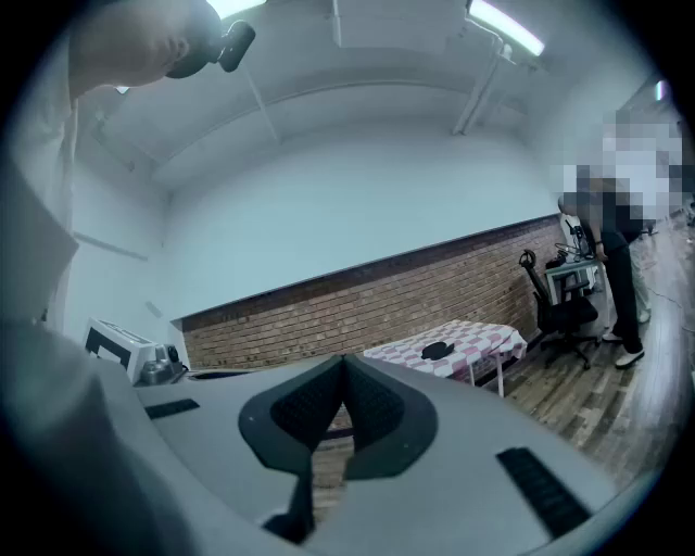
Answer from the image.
[request] At what distance from the camera does pixel 216,304 appear, in centimetres?
[reply] Somewhere near 122 cm.
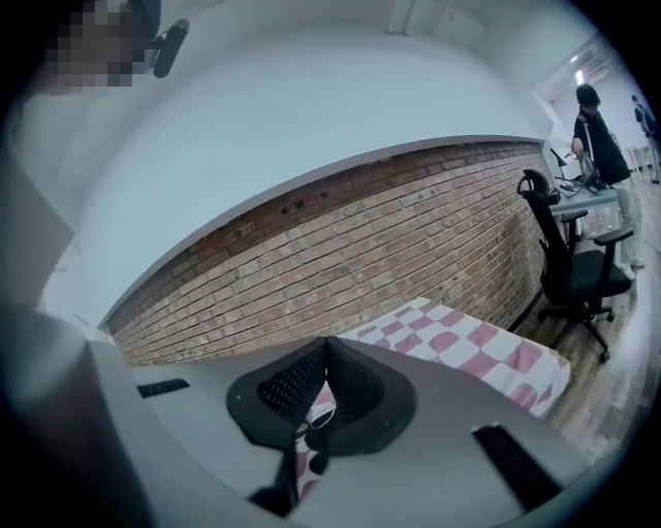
[request] At what distance from the camera does the cloth at 465,341 appear, in centimetres?
[reply] Somewhere near 31 cm.
